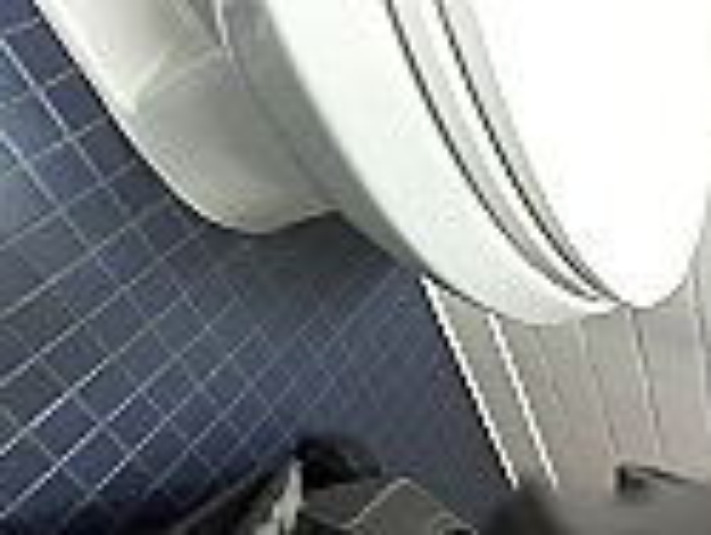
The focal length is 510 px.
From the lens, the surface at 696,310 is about 635 mm away.
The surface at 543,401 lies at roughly 917 mm from the camera.
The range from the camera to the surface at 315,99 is 254 mm.
